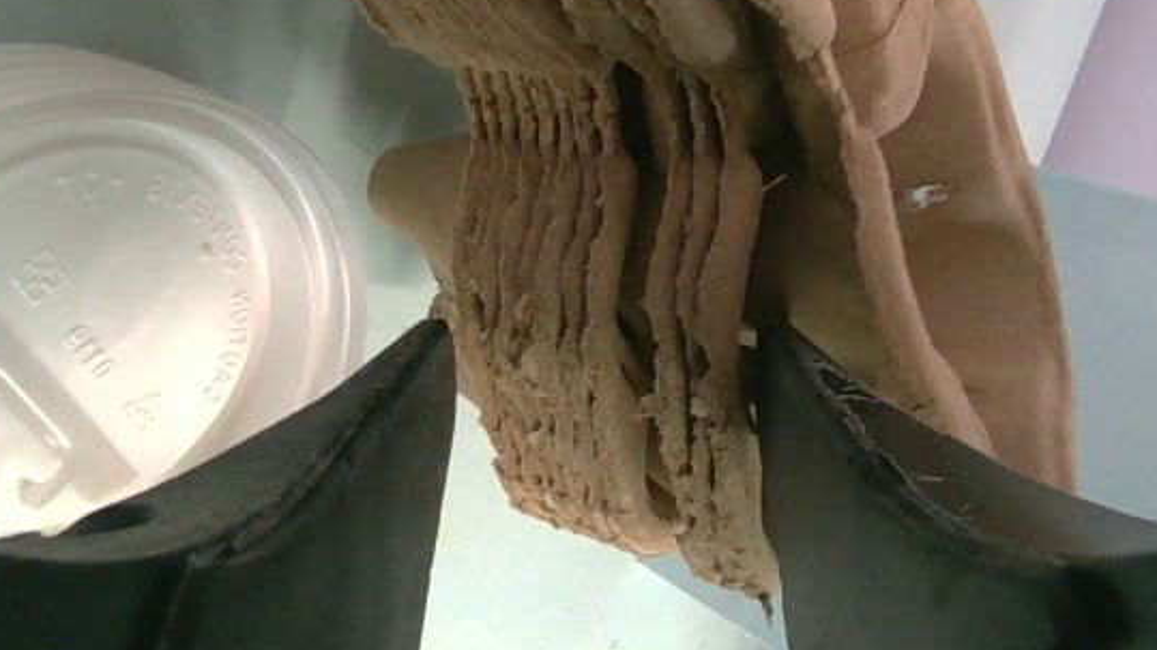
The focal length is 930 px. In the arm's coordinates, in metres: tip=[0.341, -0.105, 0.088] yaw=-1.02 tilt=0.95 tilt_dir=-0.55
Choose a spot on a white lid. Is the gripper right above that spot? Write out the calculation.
White lid: at (28, 294)
Going straight down, the gripper lands at: (602, 338)
Error right in the image ~ -0.062 m
Error up in the image ~ 0.019 m
Image right, in the arm's axes = (cos(yaw), sin(yaw)) = (cos(-1.02), sin(-1.02)) = (0.523, -0.852)
Image up, in the arm's axes = (-sin(yaw), cos(yaw)) = (0.852, 0.523)
Move = error right * image right + error up * image up = -0.062 * (0.523, -0.852) + 0.019 * (0.852, 0.523) = (-0.016, 0.063) m
Goal = tip + move = (0.341, -0.105) + (-0.016, 0.063) = (0.325, -0.042) m
Length of the move = sqrt((-0.016)**2 + 0.063**2) = 0.065 m
Lined up (within 0.02 m)? 0.065 >= 0.02, so no
